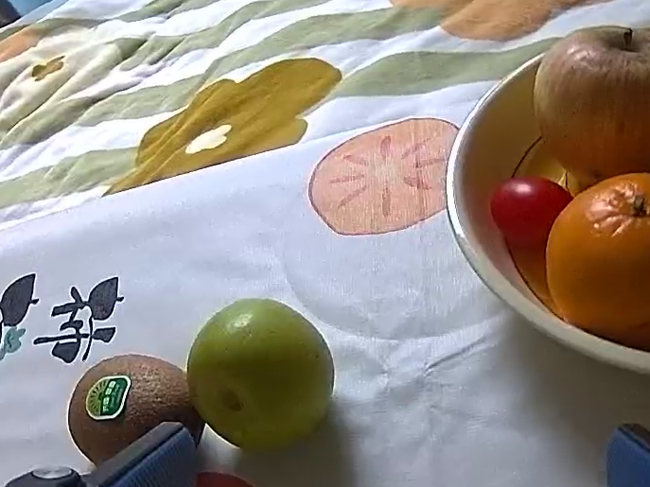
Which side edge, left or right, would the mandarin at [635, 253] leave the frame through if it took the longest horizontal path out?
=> left
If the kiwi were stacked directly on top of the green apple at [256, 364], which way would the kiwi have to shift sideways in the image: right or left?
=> right
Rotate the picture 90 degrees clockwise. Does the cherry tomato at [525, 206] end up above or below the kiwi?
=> below
